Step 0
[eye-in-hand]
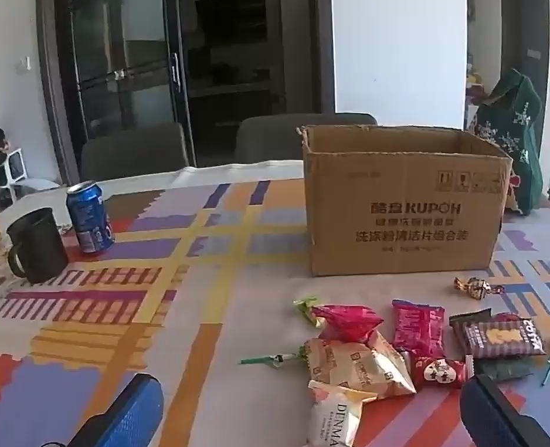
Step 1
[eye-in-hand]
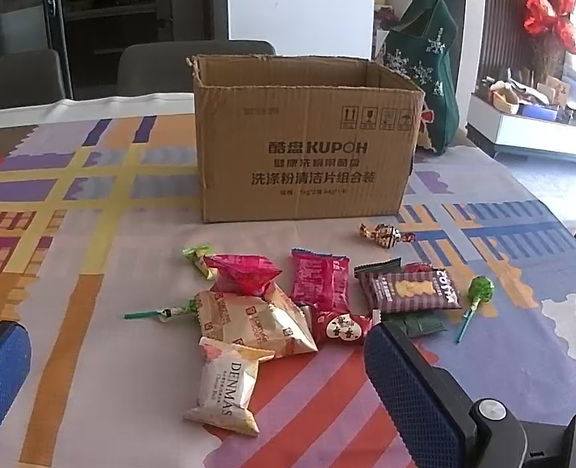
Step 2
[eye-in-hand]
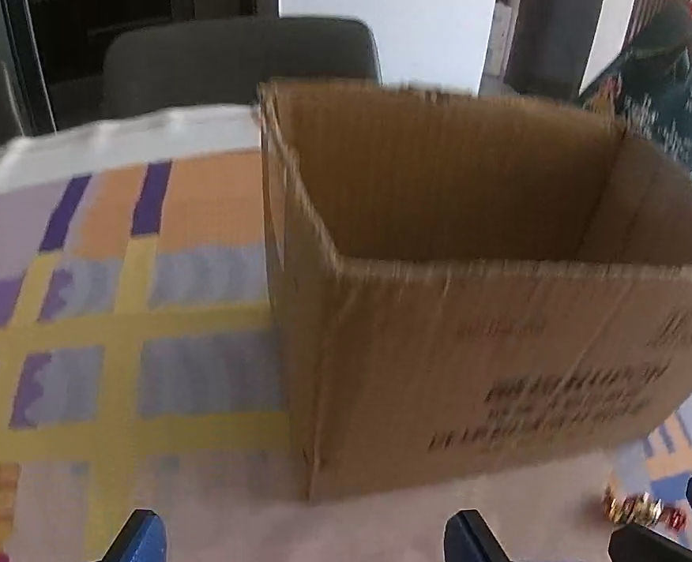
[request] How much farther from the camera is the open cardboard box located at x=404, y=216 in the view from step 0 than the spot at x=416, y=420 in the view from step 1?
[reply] 28.7 centimetres
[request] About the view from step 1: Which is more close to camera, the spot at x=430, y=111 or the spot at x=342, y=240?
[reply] the spot at x=342, y=240
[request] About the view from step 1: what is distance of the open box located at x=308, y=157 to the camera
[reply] approximately 39.6 centimetres
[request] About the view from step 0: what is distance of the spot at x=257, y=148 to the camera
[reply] approximately 91.5 centimetres
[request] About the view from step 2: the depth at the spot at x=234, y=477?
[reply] approximately 22.6 centimetres
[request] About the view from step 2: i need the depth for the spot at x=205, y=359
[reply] approximately 28.2 centimetres
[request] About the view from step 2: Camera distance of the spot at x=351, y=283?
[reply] approximately 12.3 centimetres
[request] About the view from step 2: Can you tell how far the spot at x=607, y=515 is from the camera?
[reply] approximately 21.8 centimetres
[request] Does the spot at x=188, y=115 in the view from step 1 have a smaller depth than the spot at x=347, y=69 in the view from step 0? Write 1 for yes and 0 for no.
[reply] 1
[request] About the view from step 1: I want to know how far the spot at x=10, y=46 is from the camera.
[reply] approximately 137.5 centimetres
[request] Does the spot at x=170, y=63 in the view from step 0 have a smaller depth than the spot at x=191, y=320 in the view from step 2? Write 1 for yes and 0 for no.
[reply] 0
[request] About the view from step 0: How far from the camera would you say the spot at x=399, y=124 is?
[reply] approximately 152.4 centimetres
